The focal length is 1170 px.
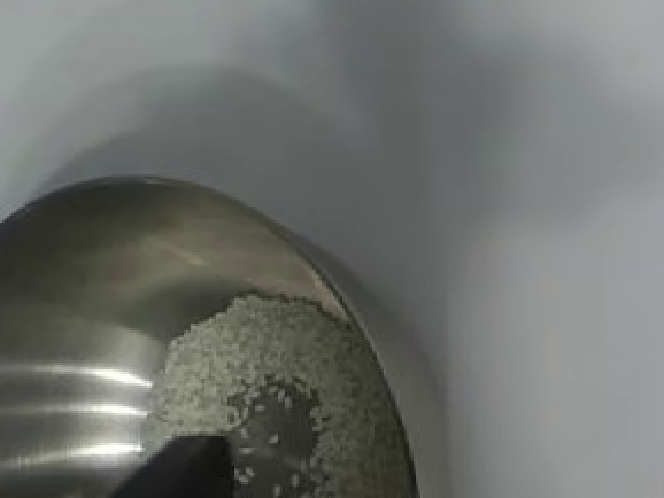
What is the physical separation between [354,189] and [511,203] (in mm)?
66

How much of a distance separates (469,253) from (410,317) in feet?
0.112

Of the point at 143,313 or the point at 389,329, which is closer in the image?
the point at 389,329

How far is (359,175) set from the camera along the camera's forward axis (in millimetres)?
467

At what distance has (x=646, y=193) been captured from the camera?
16.25 inches

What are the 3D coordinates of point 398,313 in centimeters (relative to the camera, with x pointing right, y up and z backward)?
(2.5, -2.5, -45.3)

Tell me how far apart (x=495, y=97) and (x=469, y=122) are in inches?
0.54

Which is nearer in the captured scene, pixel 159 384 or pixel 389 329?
pixel 389 329

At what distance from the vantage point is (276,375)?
47.1 cm

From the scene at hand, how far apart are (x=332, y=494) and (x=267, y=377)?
0.171 feet

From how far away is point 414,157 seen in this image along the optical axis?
0.456 m

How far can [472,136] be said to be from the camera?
1.463ft

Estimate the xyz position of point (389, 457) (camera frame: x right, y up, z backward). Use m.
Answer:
(0.022, -0.079, -0.446)

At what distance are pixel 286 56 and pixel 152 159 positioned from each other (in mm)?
74

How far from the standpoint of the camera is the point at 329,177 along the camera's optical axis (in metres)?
0.472

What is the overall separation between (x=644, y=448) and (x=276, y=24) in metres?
0.226

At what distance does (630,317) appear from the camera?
1.353 feet

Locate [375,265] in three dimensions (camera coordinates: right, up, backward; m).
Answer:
(0.017, -0.006, -0.460)

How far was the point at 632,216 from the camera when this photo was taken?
1.360 ft

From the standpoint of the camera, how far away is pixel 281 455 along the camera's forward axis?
471 millimetres
